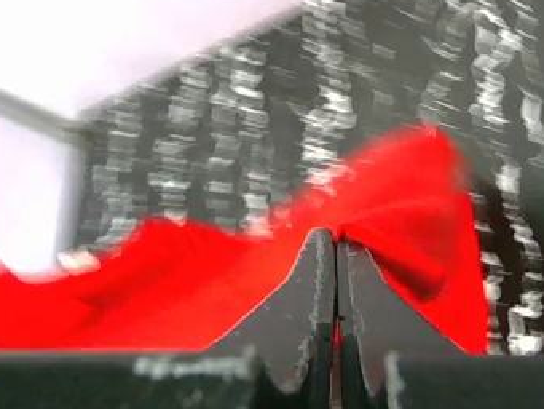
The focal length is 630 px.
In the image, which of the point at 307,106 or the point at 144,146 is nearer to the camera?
the point at 307,106

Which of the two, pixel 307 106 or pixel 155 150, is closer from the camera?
pixel 307 106

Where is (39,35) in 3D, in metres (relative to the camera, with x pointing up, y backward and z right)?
(0.245, -0.930, -0.335)

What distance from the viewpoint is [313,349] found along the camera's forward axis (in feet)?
0.269

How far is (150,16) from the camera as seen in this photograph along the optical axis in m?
0.891

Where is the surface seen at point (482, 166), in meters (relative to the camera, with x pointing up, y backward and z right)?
(0.038, -0.611, 0.213)

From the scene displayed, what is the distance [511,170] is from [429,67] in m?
0.167

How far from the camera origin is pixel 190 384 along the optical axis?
0.034 m

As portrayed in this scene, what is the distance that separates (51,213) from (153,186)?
0.830ft

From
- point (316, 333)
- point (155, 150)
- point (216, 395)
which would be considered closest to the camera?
point (216, 395)

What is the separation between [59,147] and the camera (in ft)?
3.758

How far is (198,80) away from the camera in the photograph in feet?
3.127

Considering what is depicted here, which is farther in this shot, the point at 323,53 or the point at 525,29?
the point at 323,53

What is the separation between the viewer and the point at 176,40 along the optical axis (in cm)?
94.3

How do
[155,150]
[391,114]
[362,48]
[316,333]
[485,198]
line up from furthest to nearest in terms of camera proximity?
[155,150] → [362,48] → [391,114] → [485,198] → [316,333]

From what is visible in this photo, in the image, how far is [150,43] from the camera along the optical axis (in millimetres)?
947

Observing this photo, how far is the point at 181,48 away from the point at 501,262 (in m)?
0.602

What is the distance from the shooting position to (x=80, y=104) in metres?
1.107

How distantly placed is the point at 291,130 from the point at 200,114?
0.185 metres

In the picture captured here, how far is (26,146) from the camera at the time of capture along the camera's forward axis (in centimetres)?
109.9

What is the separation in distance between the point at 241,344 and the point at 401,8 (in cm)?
72.6

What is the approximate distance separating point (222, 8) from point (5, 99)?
1.387 feet

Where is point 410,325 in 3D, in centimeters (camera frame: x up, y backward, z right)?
(-1.7, -8.9, 2.0)
